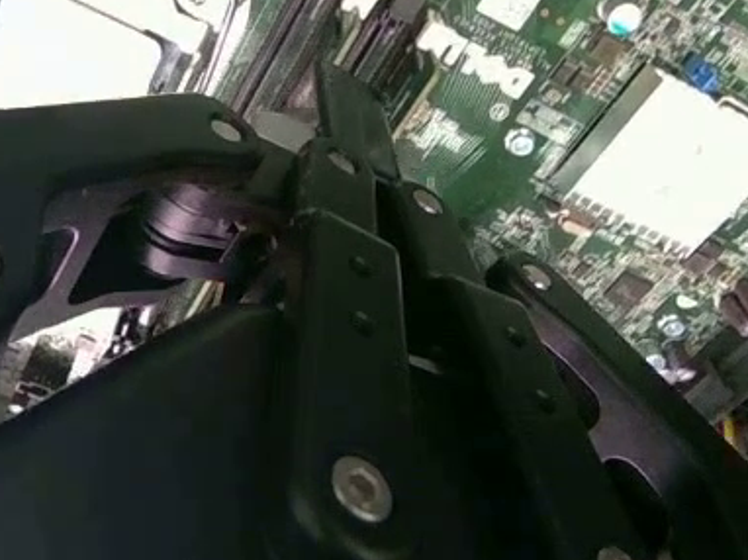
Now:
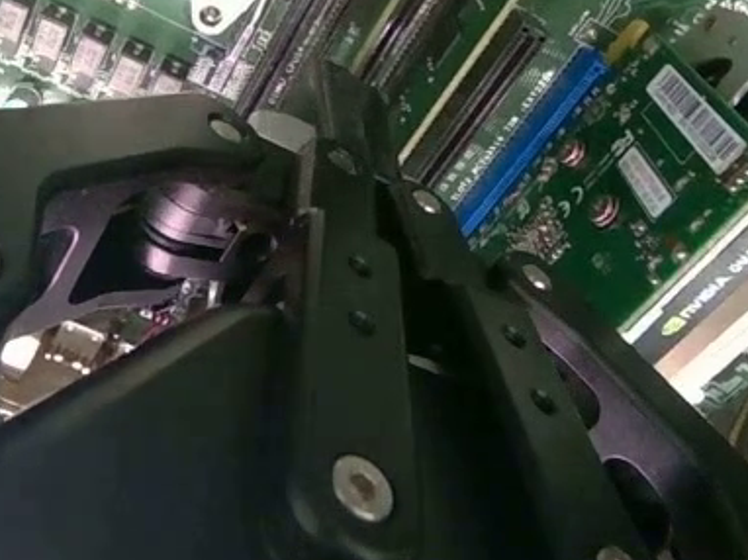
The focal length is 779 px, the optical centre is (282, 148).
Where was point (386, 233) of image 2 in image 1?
on the gripper
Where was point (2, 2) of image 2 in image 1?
out of view
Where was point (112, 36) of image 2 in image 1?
hidden
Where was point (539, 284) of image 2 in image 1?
on the gripper
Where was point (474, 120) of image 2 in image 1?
hidden
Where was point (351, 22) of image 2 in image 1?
hidden
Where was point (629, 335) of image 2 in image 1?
hidden
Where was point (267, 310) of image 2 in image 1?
on the gripper
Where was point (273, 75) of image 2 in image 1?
hidden
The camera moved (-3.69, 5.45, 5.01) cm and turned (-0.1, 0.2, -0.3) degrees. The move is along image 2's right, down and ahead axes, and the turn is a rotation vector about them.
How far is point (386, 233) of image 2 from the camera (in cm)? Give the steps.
In image 1: it moves with the camera, so can't triangulate
Estimated depth ≈ 12.5 cm
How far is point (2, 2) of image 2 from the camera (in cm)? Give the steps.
In image 1: out of view, so can't triangulate
Estimated depth ≈ 18.6 cm
